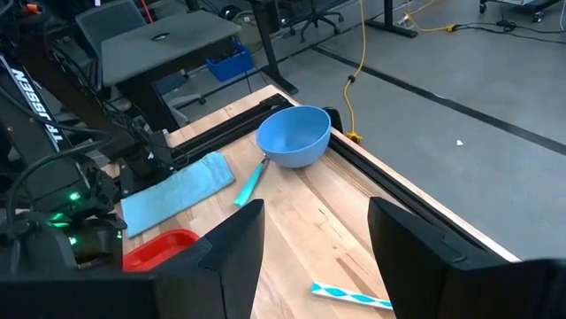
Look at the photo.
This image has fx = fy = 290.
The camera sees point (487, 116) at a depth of 1789 mm.
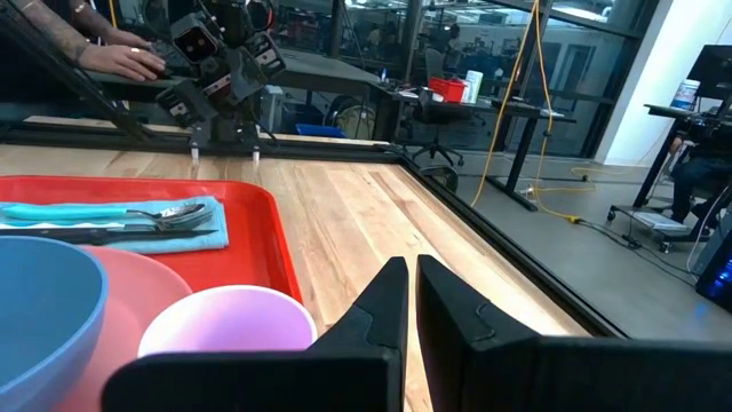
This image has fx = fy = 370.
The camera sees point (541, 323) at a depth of 400 mm.
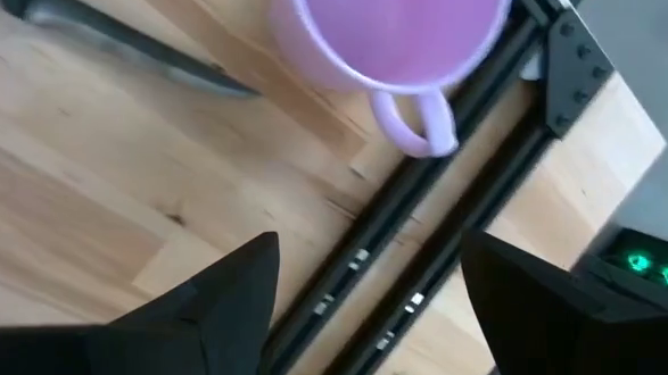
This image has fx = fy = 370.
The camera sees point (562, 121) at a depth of 245 mm.
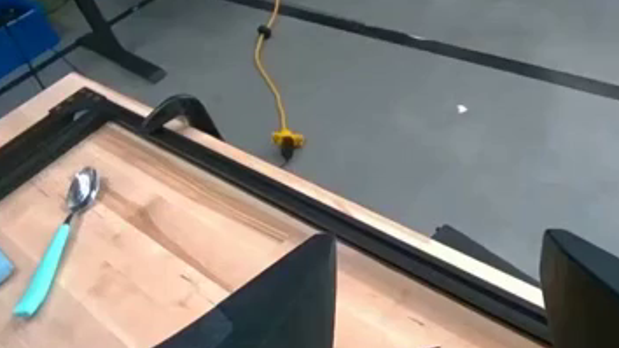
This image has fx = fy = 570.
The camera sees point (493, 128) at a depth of 1807 mm.
